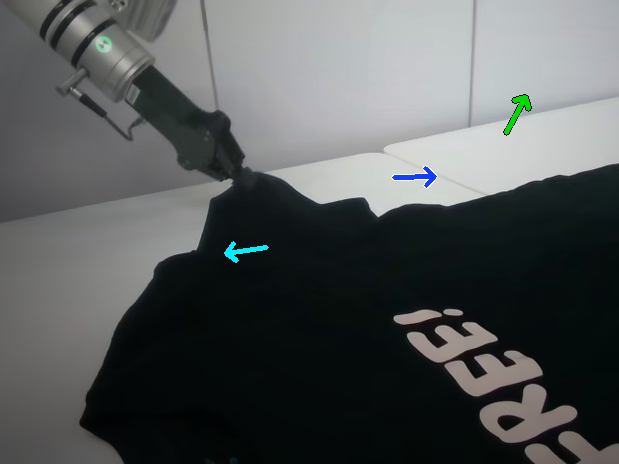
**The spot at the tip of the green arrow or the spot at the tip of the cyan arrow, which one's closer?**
spot at the tip of the cyan arrow

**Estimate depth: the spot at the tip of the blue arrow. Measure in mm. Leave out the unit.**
729

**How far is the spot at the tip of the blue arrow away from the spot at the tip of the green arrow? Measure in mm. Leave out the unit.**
351

